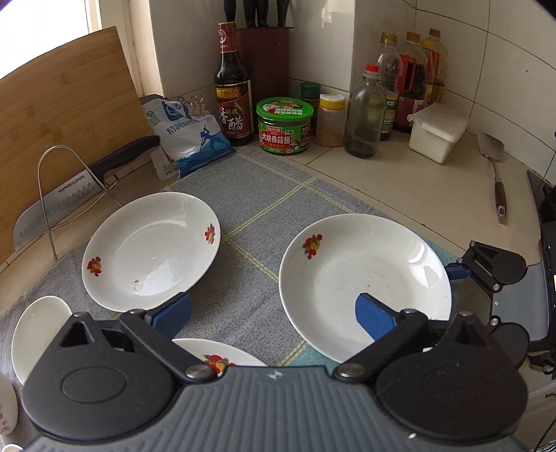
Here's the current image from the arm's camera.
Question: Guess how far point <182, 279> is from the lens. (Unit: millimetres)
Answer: 271 mm

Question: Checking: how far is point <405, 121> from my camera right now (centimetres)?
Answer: 52.3 cm

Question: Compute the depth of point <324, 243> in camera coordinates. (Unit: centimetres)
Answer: 29.2 cm

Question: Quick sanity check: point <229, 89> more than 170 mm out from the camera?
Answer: yes

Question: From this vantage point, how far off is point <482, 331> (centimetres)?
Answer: 6.2 cm

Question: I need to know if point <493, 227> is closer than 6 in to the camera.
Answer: no

